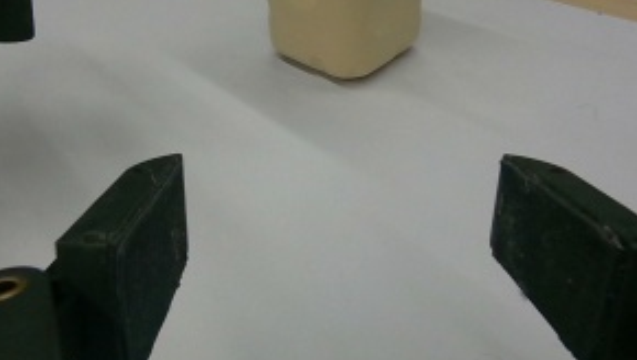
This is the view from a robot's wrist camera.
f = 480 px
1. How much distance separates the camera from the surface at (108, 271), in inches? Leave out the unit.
2.5
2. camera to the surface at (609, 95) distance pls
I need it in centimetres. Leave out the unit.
27.9
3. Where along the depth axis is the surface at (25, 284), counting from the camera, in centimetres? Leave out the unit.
6.2
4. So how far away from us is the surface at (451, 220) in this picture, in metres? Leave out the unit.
0.211
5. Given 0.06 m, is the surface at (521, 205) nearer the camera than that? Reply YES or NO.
NO
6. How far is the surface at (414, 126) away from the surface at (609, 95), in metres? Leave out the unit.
0.118
